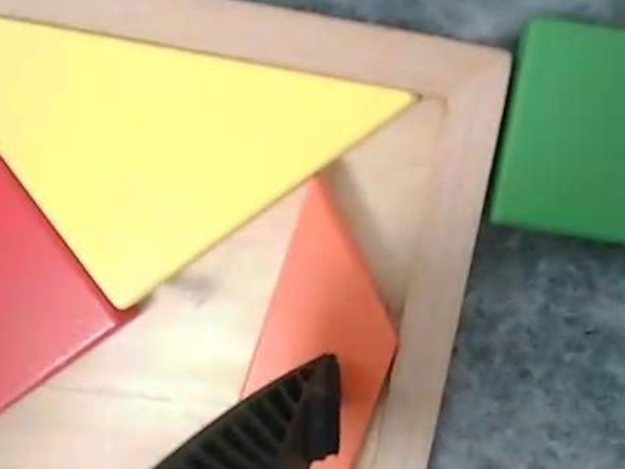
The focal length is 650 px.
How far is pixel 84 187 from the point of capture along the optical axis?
0.447 feet

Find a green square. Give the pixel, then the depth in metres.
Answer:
[611, 133], 0.111 metres

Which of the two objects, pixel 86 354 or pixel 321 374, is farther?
pixel 86 354

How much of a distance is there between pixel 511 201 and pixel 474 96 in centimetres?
2.1

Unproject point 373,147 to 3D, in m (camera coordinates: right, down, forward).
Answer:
(0.012, -0.017, 0.128)

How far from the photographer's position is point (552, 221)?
0.12 metres

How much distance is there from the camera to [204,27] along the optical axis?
0.13m

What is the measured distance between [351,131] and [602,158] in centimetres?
4.6

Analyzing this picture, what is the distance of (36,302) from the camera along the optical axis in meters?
0.14

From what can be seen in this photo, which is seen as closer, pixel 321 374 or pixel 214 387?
pixel 321 374

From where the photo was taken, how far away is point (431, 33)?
0.12 meters

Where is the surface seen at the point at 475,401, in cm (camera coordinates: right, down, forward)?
(3.3, 3.4, 12.9)

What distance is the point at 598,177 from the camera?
0.370 feet

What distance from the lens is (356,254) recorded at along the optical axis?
0.431 ft

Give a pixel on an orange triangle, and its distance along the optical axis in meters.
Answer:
(333, 310), 0.134 meters

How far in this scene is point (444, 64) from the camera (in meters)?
0.12

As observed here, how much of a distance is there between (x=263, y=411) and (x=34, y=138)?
0.242 feet

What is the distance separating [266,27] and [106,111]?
37 mm
